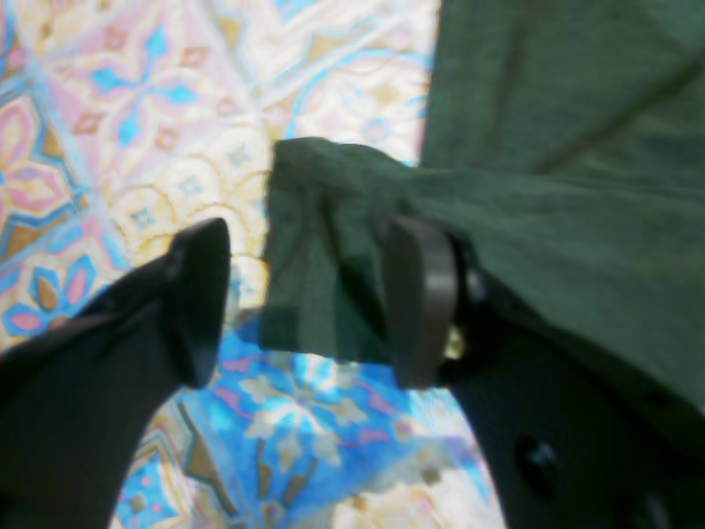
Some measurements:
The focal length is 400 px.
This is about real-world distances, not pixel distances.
Query: Say how far the spot at pixel 380,407 is from the spot at pixel 334,423.
Result: Best guess: 2.2 centimetres.
Query: Is distance camera to the spot at pixel 280,281 smaller than 14 centimetres?
Result: no
Query: Quick one: depth of the spot at pixel 193,207?
Result: Close to 19.1 centimetres.
Query: Find the distance between the spot at pixel 164,220 and the camera.
Result: About 19.1 centimetres from the camera.
Query: What is the distance between the camera and the spot at pixel 334,423?
Result: Maybe 18.1 centimetres.
Query: Check whether the distance from the camera to the spot at pixel 36,65 exceeds 11 centimetres.
Result: yes
Query: Tell me the distance between the camera and the spot at pixel 380,407.
Result: 18.2 centimetres or so.
Query: I need to know if the spot at pixel 194,437 is closer than 40 centimetres to the camera.
Result: yes
